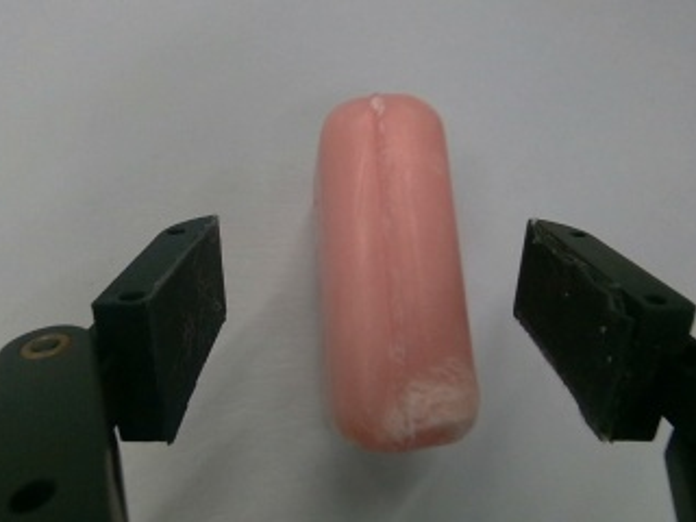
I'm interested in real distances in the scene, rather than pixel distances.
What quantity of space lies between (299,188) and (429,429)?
0.093m

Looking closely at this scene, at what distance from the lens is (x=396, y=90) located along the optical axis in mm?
170

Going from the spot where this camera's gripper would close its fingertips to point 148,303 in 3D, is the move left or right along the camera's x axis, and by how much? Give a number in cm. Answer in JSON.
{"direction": "left", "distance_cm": 3.3}

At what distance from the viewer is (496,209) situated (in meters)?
0.162

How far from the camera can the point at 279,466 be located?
0.134 meters

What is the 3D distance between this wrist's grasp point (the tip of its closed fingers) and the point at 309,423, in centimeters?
6.2

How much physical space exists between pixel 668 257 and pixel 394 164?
12.0 centimetres

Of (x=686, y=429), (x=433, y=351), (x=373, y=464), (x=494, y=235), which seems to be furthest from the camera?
(x=494, y=235)

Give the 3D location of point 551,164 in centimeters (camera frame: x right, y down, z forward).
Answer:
(7.2, -3.4, 16.9)

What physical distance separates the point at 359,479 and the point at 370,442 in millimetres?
51

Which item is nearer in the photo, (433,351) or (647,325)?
(647,325)

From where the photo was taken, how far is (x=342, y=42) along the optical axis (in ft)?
0.568

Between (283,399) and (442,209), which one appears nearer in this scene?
(442,209)

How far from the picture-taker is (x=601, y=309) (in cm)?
7.9

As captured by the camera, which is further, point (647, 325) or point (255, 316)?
point (255, 316)

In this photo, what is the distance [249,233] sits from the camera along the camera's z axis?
15.2 cm

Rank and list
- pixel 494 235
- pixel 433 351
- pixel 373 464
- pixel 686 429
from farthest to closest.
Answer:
pixel 494 235, pixel 373 464, pixel 433 351, pixel 686 429

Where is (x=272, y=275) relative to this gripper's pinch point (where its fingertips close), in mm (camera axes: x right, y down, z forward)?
(-27, 9, 41)

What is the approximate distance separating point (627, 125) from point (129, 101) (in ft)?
0.589

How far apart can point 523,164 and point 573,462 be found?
0.323ft

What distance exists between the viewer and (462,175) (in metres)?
0.164

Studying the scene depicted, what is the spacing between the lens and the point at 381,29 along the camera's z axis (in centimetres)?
17.6

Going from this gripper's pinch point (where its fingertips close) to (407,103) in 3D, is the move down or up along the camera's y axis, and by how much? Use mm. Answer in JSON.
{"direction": "up", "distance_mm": 32}

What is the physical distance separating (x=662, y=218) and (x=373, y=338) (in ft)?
0.437

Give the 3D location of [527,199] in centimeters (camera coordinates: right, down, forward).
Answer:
(6.2, -2.1, 16.4)

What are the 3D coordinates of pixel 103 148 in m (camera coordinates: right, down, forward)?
(-0.081, -0.037, 0.155)

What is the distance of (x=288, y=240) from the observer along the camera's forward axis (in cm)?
15.2
